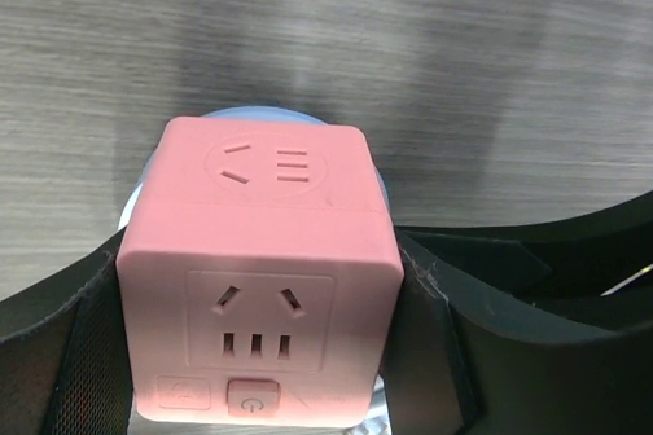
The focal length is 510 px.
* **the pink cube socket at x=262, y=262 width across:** 5.7cm
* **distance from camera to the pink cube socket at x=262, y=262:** 9.9cm
